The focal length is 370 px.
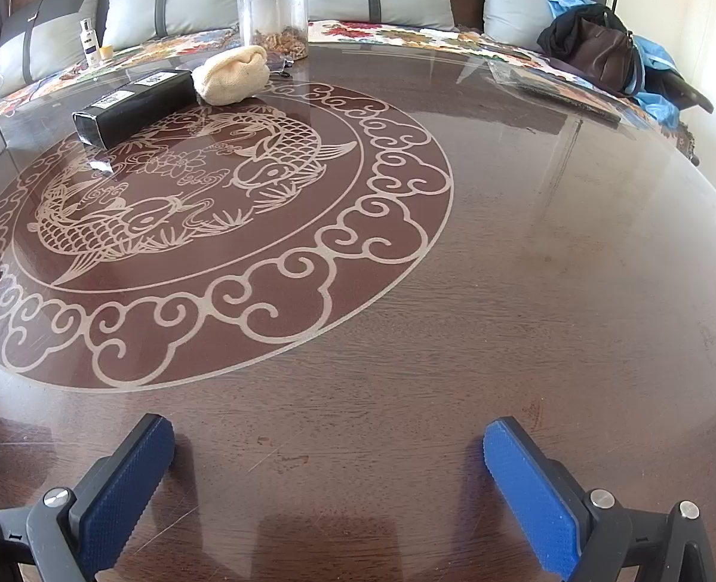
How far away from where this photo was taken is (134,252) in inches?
6.26

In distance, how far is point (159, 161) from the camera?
0.216 m

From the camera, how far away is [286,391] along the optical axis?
121mm

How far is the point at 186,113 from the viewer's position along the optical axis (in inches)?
10.58

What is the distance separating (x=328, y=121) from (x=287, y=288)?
16.5 centimetres

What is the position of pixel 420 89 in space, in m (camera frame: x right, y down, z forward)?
(0.065, -0.199, 0.323)

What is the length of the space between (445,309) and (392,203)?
2.80 inches

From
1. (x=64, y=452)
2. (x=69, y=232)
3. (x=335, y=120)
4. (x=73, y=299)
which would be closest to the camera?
(x=64, y=452)

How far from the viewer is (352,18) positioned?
933mm

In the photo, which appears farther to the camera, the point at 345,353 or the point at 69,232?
the point at 69,232

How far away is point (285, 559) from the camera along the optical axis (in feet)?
0.280

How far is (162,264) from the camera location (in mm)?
155

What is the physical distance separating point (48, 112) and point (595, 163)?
2.169ft

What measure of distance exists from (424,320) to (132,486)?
118 mm

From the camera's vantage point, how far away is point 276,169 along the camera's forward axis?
0.684 ft

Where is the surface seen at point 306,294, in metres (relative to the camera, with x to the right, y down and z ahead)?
(-0.021, 0.001, 0.149)

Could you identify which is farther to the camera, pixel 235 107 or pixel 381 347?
pixel 235 107
